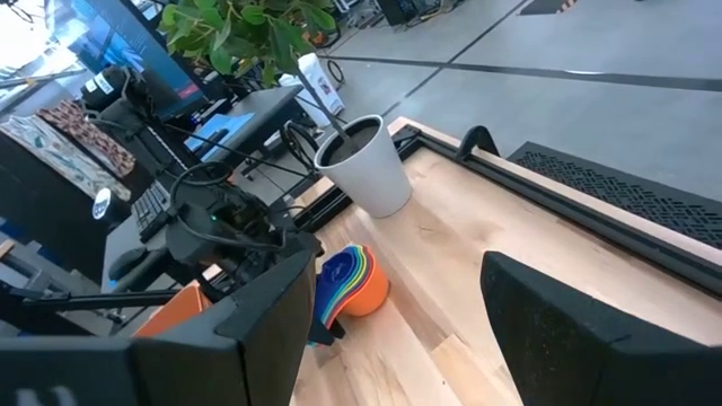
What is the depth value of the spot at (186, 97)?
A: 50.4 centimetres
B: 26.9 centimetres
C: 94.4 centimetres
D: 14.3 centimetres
C
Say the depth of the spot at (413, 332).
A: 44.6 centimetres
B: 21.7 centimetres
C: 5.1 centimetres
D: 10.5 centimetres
A
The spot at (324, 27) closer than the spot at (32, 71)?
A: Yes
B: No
A
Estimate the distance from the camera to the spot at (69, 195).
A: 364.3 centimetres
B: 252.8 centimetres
A
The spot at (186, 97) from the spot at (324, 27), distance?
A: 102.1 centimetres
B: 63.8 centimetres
B
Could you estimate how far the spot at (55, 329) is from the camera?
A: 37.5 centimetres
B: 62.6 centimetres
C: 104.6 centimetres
B
